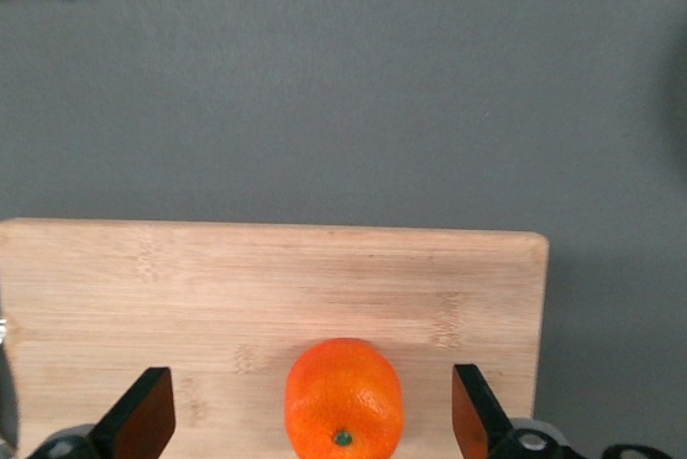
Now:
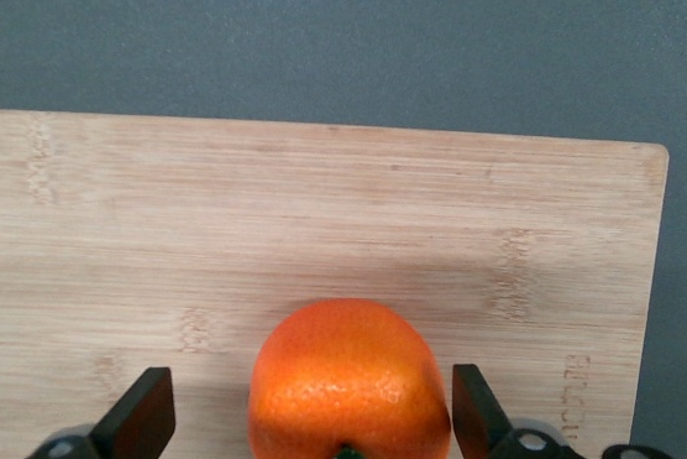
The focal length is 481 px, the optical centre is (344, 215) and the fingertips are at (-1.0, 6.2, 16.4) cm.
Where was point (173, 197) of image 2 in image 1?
[230, 276]
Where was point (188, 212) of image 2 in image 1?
[240, 285]
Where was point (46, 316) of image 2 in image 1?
[150, 352]
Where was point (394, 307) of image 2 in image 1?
[373, 342]
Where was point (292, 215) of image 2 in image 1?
[306, 286]
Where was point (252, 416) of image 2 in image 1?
[286, 414]
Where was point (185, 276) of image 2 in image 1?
[239, 325]
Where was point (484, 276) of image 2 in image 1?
[430, 322]
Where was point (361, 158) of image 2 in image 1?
[349, 251]
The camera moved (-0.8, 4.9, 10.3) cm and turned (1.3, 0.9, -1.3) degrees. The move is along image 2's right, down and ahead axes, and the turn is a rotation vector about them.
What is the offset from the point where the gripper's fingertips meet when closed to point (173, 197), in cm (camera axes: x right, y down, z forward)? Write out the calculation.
In image 1: (230, 276)
Lens distortion: small
Corrected for the turn = (230, 276) rotated by (-1.3, -0.9, 1.3) degrees = (220, 285)
Disparity in y = 285 - 197 = 88 px
Pixels from centre = 285 - 215 = 70 px
Depth = (focal length * move down - pixels from centre * move ahead) / disparity = (481 * 4.9 - 70 * 10.3) / 88 = (2356.9 - 721) / 88 = 1635.9 / 88 = 18.6 cm
Right of the camera = (x - centre x) * depth / focal length = (173 - 344) * 18.6 / 481 = -6.6 cm
Down from the camera = (y - centre y) * depth / focal length = (197 - 215) * 18.6 / 481 = -0.7 cm
Offset = (right, down, depth) - fingertips = (-6.6, -0.7, 18.6) - (-1.0, 6.2, 16.4) = (-5.6, -6.9, 2.2) cm
Between the fingers? no
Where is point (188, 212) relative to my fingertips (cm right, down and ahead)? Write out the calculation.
In image 1: (240, 285)
Lens distortion: small
Corrected for the turn = (240, 285) rotated by (-1.3, -0.9, 1.3) degrees = (230, 294)
Disparity in y = 294 - 212 = 82 px
Pixels from centre = 294 - 215 = 79 px
Depth = (focal length * move down - pixels from centre * move ahead) / disparity = (481 * 4.9 - 79 * 10.3) / 82 = (2356.9 - 813.7) / 82 = 1543.2 / 82 = 18.8 cm
Right of the camera = (x - centre x) * depth / focal length = (188 - 344) * 18.8 / 481 = -6.1 cm
Down from the camera = (y - centre y) * depth / focal length = (212 - 215) * 18.8 / 481 = -0.1 cm
Offset = (right, down, depth) - fingertips = (-6.1, -0.1, 18.8) - (-1.0, 6.2, 16.4) = (-5.1, -6.3, 2.4) cm
Between the fingers? no
